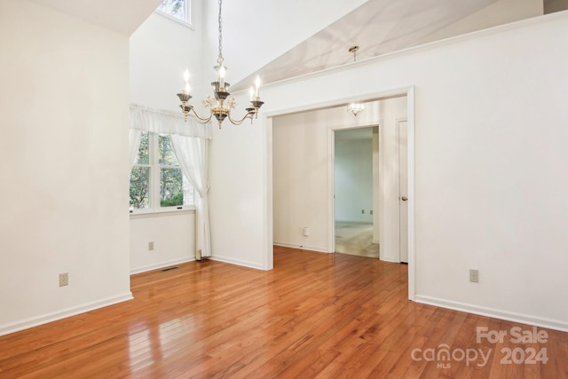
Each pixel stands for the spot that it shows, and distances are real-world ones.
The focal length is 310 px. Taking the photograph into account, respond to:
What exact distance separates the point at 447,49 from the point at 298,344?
3.16m

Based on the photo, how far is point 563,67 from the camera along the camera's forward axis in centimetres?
269

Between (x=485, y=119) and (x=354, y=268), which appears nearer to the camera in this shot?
(x=485, y=119)

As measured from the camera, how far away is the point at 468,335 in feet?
8.54

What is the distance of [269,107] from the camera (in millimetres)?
4602

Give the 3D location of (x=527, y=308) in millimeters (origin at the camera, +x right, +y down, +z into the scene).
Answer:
(2202, 1075, 2826)

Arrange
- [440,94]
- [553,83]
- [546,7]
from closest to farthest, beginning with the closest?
[553,83] < [440,94] < [546,7]

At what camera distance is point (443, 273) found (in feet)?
10.6

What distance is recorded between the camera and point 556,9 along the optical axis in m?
4.34

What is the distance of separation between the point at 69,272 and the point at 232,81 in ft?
11.5

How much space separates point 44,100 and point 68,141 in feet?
1.35

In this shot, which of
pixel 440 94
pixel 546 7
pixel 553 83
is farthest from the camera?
pixel 546 7

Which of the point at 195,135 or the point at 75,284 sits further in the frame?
the point at 195,135

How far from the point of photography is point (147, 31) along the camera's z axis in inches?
184

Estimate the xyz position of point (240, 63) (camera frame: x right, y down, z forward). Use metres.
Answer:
(-0.69, -2.02, 5.00)

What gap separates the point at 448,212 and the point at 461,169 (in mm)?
446

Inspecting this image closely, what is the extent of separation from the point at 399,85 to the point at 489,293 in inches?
90.5

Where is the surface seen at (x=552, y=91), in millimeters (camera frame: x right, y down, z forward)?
(2344, -852, 2730)

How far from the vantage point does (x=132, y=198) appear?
183 inches

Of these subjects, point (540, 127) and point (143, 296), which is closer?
point (540, 127)

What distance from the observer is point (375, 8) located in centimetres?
375

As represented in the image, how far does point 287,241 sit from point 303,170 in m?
1.50

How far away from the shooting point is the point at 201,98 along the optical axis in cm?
541
